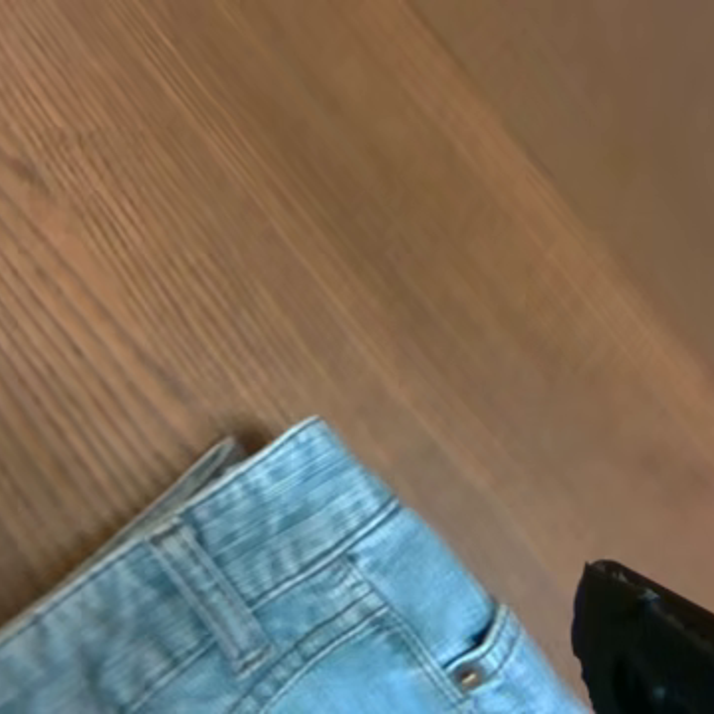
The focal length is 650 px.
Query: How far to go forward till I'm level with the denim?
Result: 7.8 cm
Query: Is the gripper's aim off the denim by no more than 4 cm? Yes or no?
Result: no
